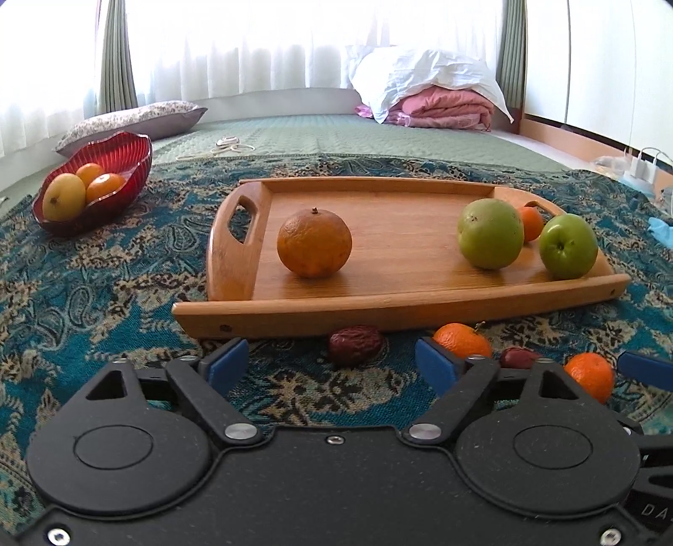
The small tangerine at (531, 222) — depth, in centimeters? 27.1 cm
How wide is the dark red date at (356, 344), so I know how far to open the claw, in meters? 0.021 m
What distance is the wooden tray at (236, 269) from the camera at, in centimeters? 21.1 cm
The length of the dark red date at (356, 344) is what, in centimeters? 3.2 cm
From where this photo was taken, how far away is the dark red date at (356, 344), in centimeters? 16.3 cm
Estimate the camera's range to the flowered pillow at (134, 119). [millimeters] 979 mm
